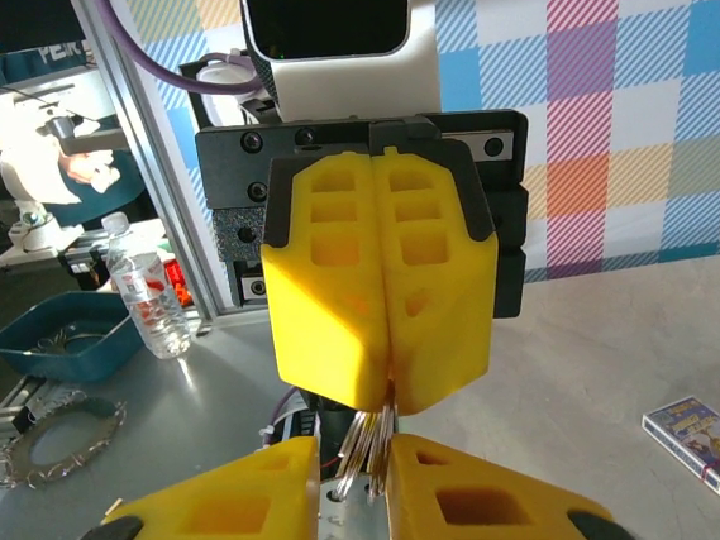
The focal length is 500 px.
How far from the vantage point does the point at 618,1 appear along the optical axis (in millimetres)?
627

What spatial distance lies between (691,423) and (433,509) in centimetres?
52.2

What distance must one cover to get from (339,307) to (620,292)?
2.329 feet

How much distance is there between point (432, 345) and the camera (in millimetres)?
87

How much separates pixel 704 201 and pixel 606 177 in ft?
0.526

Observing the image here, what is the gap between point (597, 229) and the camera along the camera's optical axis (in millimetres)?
781

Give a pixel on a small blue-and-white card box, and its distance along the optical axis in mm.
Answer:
(701,429), 466 mm

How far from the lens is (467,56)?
2.156 feet

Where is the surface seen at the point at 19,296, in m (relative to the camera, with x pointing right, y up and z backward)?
(-2.170, -0.169, -3.069)

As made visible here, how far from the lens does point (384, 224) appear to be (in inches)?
4.24

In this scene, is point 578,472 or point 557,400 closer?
point 578,472

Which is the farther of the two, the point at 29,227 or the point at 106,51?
the point at 29,227

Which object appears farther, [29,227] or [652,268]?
[29,227]

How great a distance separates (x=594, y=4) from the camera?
0.628 m

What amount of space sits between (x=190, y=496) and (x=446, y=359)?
0.048m

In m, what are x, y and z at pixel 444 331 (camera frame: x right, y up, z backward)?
(0.015, -0.011, -0.089)

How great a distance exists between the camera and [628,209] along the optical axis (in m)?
0.764

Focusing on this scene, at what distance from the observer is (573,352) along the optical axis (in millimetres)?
613
